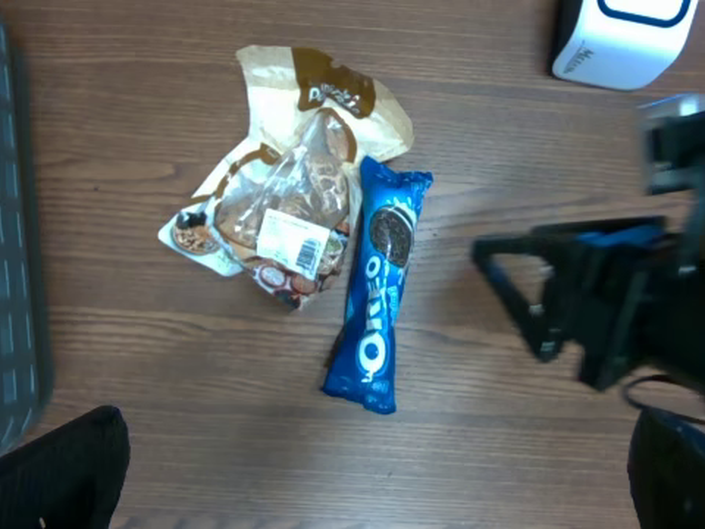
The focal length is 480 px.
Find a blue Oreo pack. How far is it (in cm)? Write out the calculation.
Pixel: (362, 373)
Opposite edges: (359, 402), (397, 172)
Apparent size = sqrt((397 - 359)^2 + (402 - 172)^2) = 233 px
True size ≈ 18.2 cm
Depth = focal length * true size / apparent size = 480 * 18.2 / 233 = 37.5 cm
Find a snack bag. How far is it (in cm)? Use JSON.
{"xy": [300, 85], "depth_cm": 37.8}
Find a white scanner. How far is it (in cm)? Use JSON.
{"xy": [620, 43], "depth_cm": 37.2}
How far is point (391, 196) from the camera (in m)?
0.368
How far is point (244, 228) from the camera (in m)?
0.351
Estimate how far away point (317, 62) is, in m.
0.362
